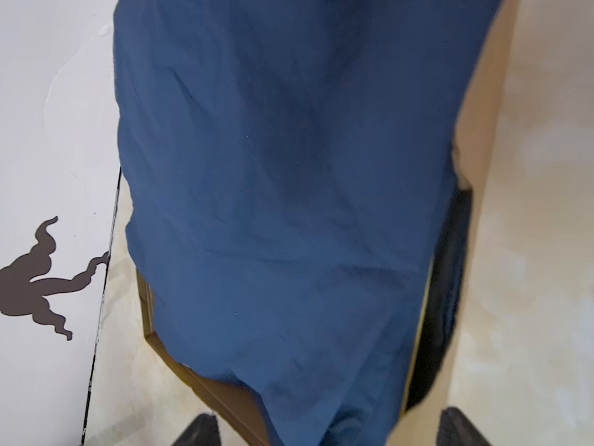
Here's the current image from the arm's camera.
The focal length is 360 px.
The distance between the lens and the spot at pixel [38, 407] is 68.6 cm.
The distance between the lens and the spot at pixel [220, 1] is 14.6 cm.
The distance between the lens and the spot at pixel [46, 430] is 75.9 cm.
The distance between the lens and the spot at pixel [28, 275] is 49.0 cm.
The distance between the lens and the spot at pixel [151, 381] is 45.1 cm.
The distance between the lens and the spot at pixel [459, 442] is 7.6 cm.
